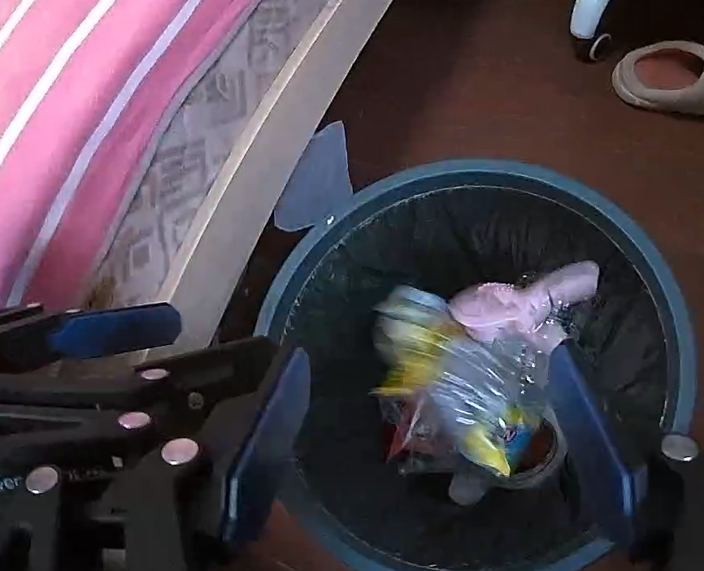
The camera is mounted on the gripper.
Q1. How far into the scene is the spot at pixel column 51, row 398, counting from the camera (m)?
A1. 0.101

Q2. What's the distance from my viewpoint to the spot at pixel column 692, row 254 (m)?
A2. 0.498

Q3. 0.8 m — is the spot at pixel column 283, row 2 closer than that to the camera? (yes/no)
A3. Yes.

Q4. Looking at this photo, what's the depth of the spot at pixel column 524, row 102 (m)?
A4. 0.644

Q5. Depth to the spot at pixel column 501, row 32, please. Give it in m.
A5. 0.698

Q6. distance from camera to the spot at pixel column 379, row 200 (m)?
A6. 0.326

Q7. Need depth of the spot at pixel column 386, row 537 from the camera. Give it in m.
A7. 0.292

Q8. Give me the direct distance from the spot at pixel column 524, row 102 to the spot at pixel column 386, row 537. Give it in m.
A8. 0.590

